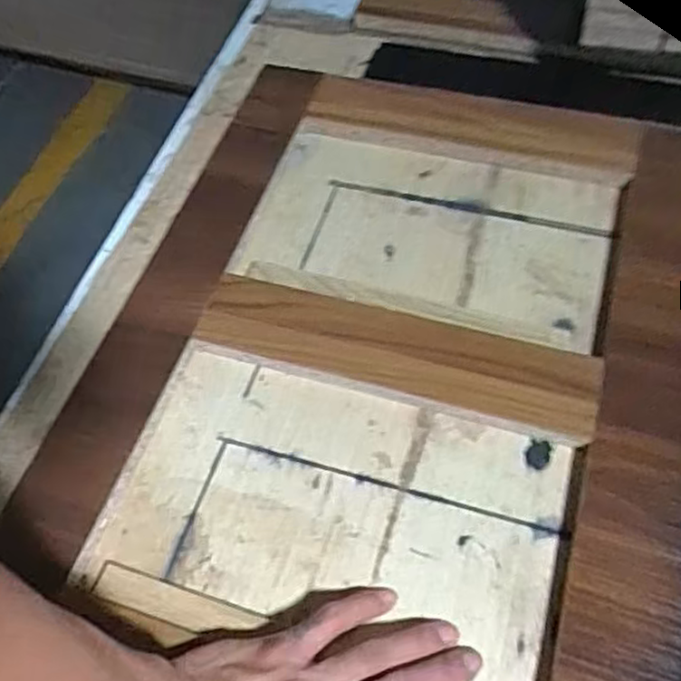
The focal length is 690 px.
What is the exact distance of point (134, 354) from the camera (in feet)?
1.565

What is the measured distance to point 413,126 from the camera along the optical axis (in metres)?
0.592

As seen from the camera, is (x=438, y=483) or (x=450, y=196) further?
(x=450, y=196)

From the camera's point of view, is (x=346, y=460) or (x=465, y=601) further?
(x=346, y=460)

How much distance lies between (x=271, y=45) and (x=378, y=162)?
18.1 cm

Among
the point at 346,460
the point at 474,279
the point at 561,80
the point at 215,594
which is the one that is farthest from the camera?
the point at 561,80

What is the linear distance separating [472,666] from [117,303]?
1.139 ft

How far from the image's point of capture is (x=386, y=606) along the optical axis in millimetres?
385

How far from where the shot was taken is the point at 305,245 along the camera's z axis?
0.545 m

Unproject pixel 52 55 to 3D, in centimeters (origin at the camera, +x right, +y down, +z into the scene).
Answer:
(-79.5, -78.7, 191.3)

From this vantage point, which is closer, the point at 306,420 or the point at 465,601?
the point at 465,601

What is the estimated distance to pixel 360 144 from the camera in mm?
593

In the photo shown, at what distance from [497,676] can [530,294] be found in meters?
0.253

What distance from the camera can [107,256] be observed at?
22.05 inches

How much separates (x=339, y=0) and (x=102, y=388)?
0.500m

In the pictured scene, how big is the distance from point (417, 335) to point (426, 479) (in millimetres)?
99

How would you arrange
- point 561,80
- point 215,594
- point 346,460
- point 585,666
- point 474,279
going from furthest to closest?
point 561,80 > point 474,279 > point 346,460 > point 215,594 > point 585,666

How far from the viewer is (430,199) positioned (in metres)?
0.559

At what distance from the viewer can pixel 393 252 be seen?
0.532 meters

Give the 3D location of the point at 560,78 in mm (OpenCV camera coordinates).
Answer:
(204, -244, 644)

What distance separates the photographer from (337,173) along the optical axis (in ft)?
1.887

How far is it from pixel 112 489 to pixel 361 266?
0.237 m

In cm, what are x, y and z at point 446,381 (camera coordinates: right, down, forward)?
(7.0, 2.7, 45.5)
